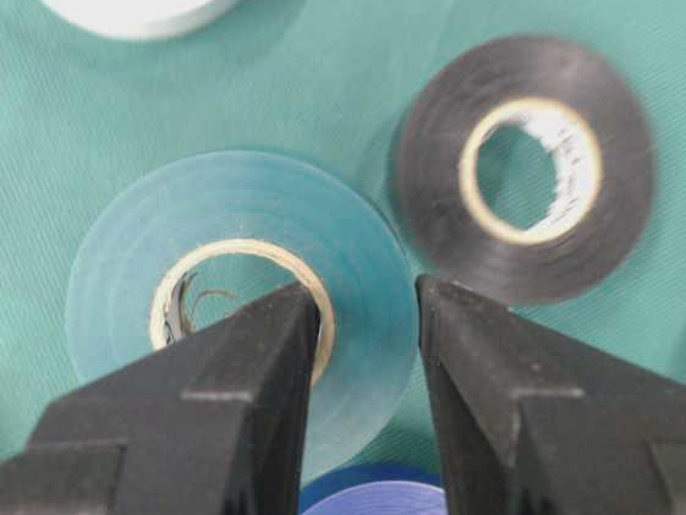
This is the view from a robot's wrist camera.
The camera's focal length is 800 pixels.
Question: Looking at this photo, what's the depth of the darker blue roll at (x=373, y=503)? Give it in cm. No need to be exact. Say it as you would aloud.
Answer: twenty-one centimetres

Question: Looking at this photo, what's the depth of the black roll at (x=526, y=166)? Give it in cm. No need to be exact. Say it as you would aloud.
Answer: twenty-three centimetres

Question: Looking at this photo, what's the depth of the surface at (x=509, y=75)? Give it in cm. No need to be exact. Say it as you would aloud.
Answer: twenty-one centimetres

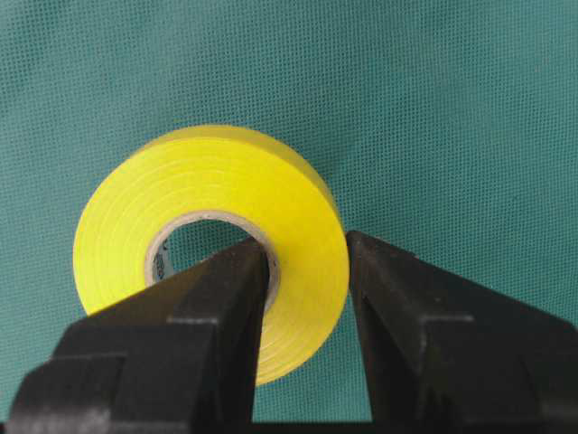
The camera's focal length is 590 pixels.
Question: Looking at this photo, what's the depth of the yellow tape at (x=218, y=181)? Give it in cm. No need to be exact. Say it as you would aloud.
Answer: thirteen centimetres

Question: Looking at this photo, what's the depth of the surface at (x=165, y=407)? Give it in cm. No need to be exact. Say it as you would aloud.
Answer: eight centimetres

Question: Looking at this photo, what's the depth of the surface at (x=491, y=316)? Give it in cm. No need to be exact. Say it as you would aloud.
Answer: nine centimetres

